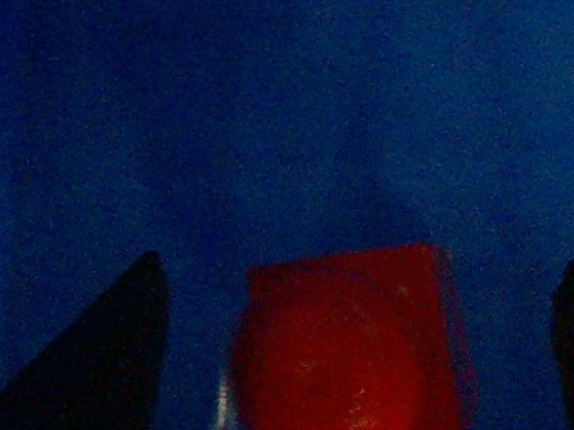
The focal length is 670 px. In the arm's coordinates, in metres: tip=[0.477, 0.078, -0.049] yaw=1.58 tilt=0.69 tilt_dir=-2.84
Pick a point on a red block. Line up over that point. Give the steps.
Red block: at (345, 370)
Going straight down, the gripper lands at: (357, 274)
Error right in the picture ≈ 0.000 m
Error up in the picture ≈ -0.012 m
Picture right, in the arm's axes = (cos(yaw), sin(yaw)) = (cos(1.58), sin(1.58)) = (-0.009, 1.000)
Picture up, in the arm's axes = (-sin(yaw), cos(yaw)) = (-1.000, -0.009)
Move = error right × picture right + error up × picture up = 0.000 × (-0.009, 1.000) + (-0.012) × (-1.000, -0.009) = (0.012, 0.000) m
Goal = tip + move = (0.477, 0.078) + (0.012, 0.000) = (0.489, 0.078) m
Distance to move = √(0.012² + 0.000²) = 0.012 m
Lined up already (within 0.02 m)? 0.012 < 0.02, so yes
